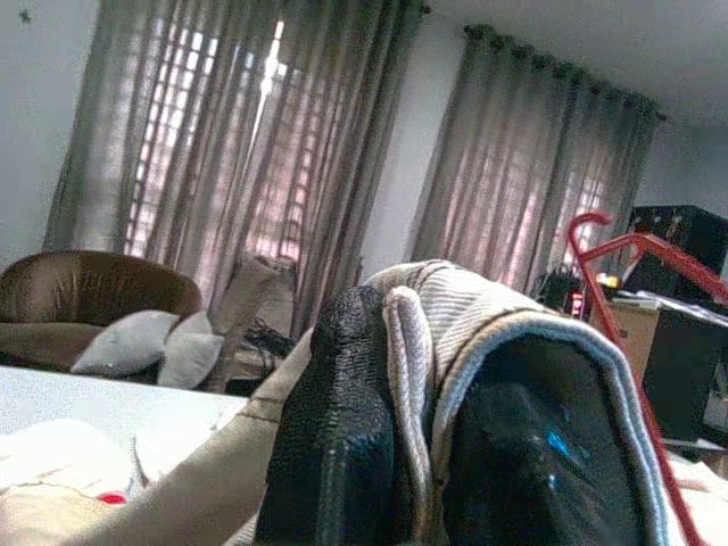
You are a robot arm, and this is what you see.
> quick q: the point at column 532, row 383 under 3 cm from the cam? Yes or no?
no
